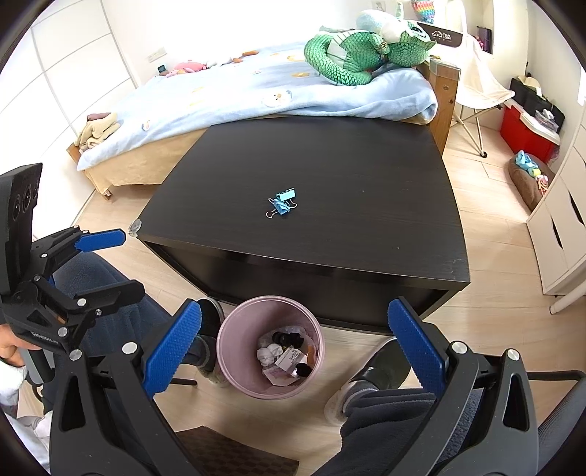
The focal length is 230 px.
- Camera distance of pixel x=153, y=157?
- Approximately 0.759 meters.
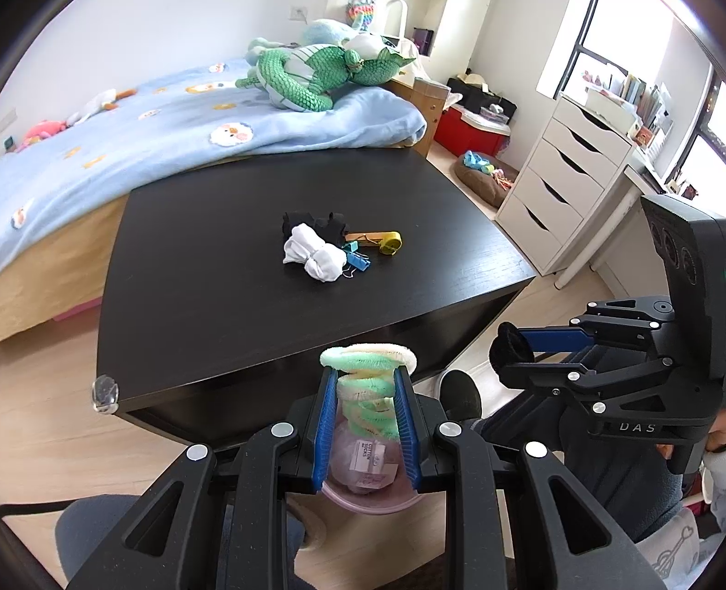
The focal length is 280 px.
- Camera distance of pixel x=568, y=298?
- Approximately 0.974 meters.
